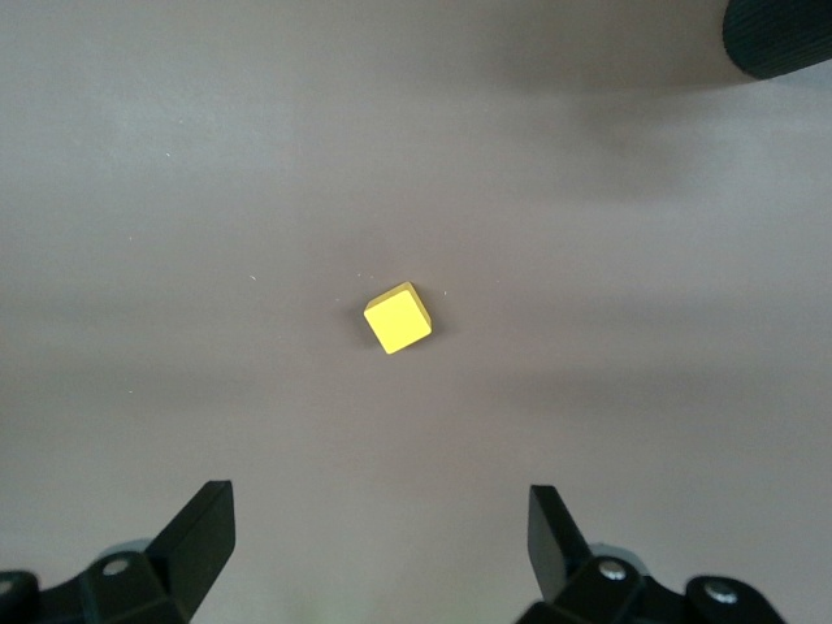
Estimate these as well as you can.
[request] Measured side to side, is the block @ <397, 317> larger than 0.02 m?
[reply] yes
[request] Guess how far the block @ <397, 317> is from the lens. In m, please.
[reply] 0.480 m
